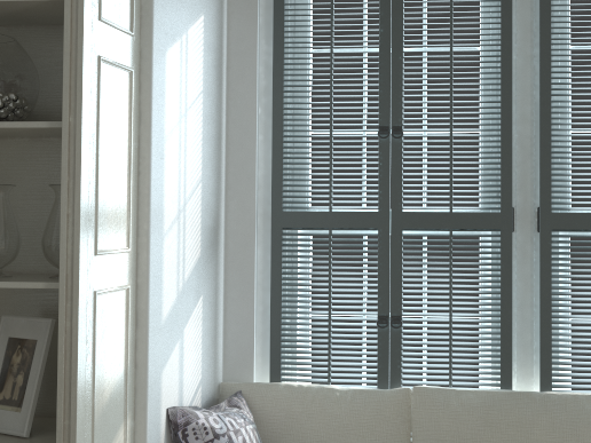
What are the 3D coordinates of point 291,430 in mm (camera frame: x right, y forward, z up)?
(-10, 3545, -718)

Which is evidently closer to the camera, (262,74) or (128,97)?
(128,97)

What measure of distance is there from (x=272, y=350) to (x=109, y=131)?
1.24m

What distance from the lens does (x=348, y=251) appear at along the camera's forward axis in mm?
3634

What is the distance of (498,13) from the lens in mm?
3591

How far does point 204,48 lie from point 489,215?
1.14m

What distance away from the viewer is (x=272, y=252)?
3.69 meters

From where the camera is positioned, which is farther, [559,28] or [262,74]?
[262,74]

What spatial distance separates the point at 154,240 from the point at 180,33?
68cm

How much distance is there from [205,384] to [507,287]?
1.09m

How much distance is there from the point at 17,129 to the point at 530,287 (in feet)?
5.98

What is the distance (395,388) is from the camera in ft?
11.7

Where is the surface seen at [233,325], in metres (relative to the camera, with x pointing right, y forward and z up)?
(-0.22, 3.74, -0.38)

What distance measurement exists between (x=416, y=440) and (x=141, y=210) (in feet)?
4.16

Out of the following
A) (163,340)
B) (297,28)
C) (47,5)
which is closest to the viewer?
(47,5)

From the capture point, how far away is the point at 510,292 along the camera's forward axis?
3.51 metres

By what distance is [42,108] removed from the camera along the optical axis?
3.01 metres

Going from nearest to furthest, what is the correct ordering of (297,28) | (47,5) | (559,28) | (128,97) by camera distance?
(47,5)
(128,97)
(559,28)
(297,28)

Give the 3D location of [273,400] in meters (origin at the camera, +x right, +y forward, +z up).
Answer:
(-0.07, 3.60, -0.62)

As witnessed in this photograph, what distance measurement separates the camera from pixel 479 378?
355cm

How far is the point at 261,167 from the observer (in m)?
3.75

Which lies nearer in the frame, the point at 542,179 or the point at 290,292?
the point at 542,179

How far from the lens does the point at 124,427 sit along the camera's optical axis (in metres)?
2.90
